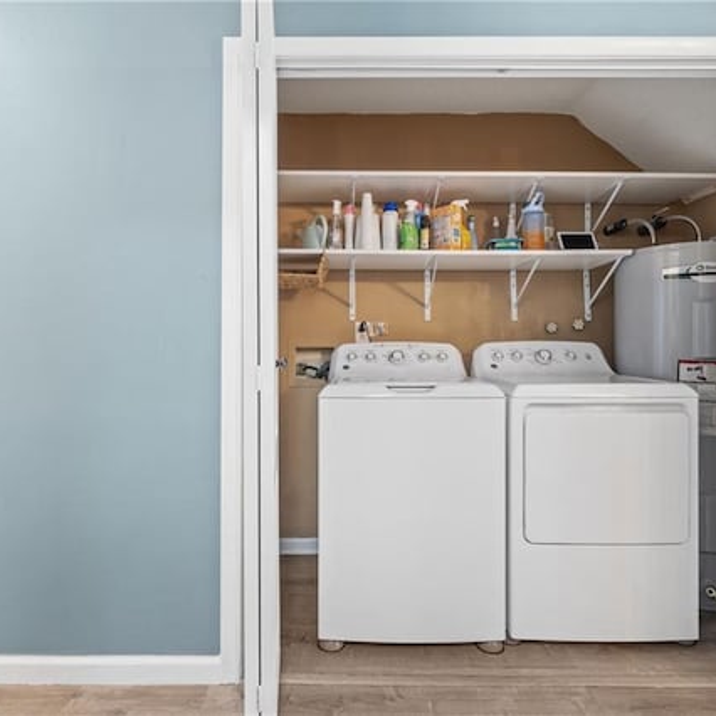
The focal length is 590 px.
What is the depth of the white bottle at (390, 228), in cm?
253.4
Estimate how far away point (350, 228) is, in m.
2.557
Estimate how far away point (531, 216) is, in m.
2.604
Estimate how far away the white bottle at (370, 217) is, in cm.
252.9
